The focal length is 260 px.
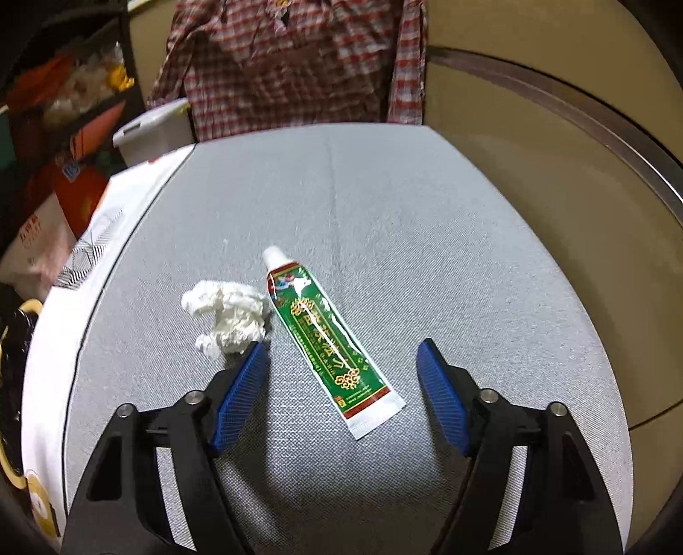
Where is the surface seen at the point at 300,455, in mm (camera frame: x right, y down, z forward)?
(-18, 77, 95)

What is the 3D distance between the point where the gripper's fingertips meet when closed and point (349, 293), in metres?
0.04

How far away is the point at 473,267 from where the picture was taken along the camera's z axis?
0.16m

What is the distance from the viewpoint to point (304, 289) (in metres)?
0.14

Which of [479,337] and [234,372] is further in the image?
[479,337]

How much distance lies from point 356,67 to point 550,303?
1.779 feet

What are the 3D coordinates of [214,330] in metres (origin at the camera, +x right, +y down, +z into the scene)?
(-0.059, 0.024, 0.110)

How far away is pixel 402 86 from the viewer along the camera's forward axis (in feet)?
1.34

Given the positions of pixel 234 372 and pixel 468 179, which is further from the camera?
pixel 468 179

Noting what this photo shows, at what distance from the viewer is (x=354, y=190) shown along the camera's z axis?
21.7 cm

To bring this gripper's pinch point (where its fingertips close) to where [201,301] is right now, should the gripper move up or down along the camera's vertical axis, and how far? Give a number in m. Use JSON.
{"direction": "up", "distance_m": 0.027}

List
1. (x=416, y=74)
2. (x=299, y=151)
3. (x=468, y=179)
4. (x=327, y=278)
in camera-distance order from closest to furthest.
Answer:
(x=327, y=278) → (x=468, y=179) → (x=299, y=151) → (x=416, y=74)

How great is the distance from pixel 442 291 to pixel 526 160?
0.19 m

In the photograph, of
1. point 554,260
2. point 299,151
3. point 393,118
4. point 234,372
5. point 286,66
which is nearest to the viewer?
point 234,372

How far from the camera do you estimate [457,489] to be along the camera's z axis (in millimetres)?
81

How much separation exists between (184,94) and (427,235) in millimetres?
881

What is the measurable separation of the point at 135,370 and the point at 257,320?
9.0 cm

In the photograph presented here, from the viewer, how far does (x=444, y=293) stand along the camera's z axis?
5.90 inches

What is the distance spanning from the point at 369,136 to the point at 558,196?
0.23 meters

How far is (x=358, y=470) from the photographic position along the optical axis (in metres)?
0.09

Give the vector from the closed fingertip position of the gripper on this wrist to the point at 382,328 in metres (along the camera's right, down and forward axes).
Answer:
(0.020, -0.011, 0.006)

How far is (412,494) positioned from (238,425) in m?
0.08

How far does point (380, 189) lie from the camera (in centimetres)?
21.9

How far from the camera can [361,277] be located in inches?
6.19

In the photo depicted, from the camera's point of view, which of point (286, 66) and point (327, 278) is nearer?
point (327, 278)

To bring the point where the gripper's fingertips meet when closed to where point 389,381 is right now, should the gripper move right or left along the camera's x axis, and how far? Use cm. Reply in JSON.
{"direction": "right", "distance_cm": 2.2}

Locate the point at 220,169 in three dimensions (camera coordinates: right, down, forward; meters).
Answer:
(-0.136, -0.123, 0.253)
